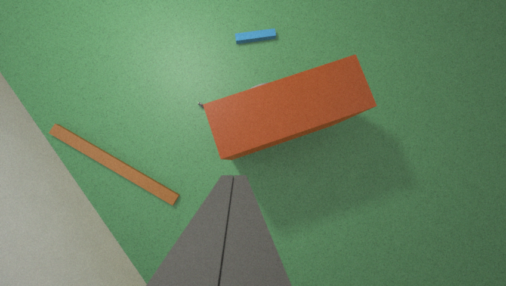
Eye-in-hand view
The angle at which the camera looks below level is 85 deg.
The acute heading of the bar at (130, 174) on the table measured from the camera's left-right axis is 29 deg.
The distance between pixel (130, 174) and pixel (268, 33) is 35.5 cm.
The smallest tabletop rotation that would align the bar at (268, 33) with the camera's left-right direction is 8 deg.
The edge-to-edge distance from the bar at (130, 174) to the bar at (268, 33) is 29.2 cm.
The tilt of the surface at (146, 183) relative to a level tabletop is 0 deg.
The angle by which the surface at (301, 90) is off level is 0 deg.
